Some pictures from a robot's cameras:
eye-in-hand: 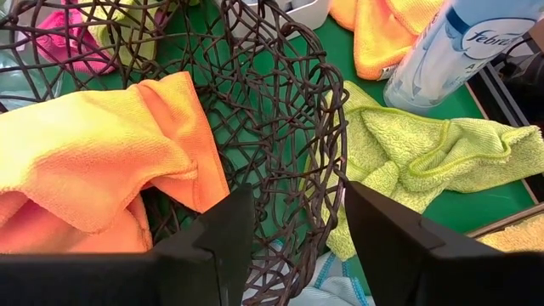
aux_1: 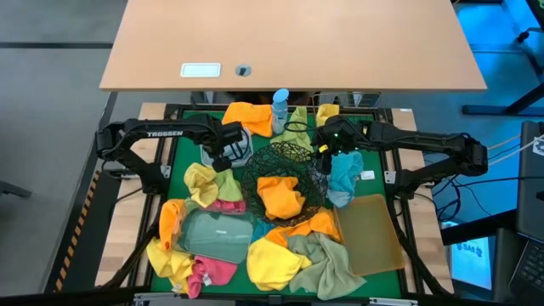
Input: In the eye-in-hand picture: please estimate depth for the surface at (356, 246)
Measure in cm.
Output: 9.6 centimetres
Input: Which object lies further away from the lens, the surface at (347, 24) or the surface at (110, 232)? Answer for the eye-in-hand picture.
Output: the surface at (347, 24)
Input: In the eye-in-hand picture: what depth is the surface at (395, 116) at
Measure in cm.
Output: 29.1 centimetres
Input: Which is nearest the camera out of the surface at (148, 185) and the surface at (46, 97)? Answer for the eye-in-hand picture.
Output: the surface at (148, 185)
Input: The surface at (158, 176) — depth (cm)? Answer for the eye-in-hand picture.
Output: 21.4 centimetres
